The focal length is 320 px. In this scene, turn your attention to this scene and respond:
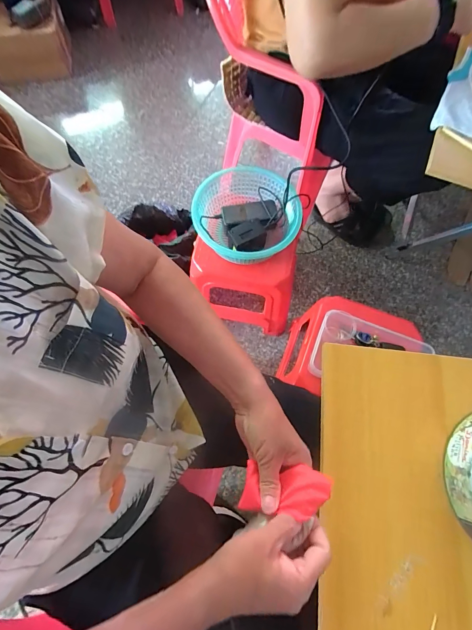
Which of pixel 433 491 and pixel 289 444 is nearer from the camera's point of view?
pixel 289 444

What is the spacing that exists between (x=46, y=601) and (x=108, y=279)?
438 millimetres

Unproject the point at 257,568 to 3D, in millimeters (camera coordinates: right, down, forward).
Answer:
(19, 216, 264)

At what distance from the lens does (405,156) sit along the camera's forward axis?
0.70 m

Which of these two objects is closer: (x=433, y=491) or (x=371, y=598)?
(x=371, y=598)

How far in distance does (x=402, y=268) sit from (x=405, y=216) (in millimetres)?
223

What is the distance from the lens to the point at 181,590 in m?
0.27

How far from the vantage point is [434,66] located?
70.0 cm

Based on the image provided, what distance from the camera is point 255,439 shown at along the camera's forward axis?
33.2 centimetres

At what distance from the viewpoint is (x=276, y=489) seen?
12.51 inches

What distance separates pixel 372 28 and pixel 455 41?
0.773 ft

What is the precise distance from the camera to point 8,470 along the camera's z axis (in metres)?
0.21

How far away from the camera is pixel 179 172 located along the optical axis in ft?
4.10

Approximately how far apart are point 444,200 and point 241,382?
1.28 meters

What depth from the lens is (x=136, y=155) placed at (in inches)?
50.41

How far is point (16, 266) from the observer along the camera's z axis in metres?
0.21

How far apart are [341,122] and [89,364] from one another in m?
0.73

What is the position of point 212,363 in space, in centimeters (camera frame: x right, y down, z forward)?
(-2.7, 5.7, 37.1)

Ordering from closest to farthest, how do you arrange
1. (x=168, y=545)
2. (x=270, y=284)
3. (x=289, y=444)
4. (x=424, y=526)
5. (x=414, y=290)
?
1. (x=289, y=444)
2. (x=424, y=526)
3. (x=168, y=545)
4. (x=270, y=284)
5. (x=414, y=290)

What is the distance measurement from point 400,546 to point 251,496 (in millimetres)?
204

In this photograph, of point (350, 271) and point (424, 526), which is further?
point (350, 271)

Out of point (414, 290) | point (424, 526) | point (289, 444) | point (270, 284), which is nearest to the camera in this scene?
point (289, 444)

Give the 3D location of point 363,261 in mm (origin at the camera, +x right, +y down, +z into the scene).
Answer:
(448, -185, 1110)
